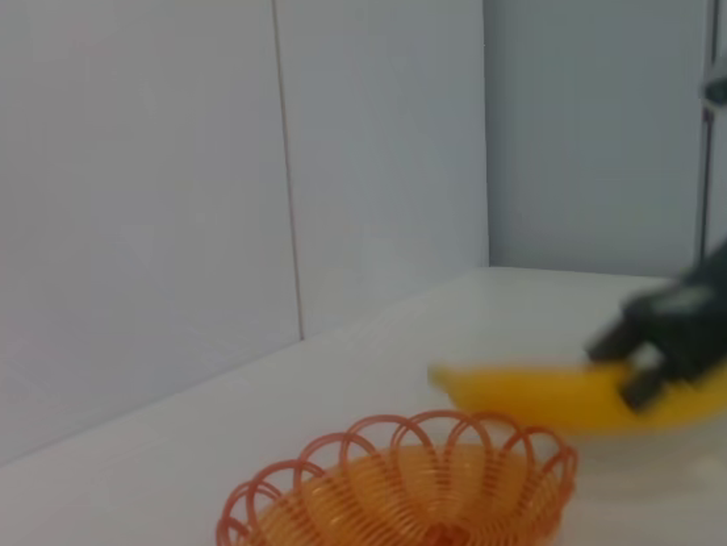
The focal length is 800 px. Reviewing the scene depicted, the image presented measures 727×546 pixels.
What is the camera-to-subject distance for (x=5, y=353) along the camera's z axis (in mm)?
505

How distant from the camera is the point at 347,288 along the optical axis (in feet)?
2.625

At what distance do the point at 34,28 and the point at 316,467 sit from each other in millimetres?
329

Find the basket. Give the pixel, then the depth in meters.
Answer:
(402, 526), 0.393 meters

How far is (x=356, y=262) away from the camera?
2.652 feet

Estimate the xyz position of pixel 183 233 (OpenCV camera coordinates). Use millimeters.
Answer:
(-139, -31, 615)

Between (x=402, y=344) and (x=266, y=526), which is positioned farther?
(x=402, y=344)

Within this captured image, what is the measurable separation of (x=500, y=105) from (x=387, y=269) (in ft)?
0.967

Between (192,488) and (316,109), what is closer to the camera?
(192,488)

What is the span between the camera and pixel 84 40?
531mm

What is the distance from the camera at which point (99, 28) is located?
0.540m

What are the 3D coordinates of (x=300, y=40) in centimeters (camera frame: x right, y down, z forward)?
(-5.5, -20.4, 70.8)

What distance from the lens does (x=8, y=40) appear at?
488 millimetres

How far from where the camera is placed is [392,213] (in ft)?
2.806

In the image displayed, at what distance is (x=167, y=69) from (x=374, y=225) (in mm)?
302

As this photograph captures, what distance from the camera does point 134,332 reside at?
1.923ft

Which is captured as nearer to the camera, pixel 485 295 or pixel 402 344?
pixel 402 344

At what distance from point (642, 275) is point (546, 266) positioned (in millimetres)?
116
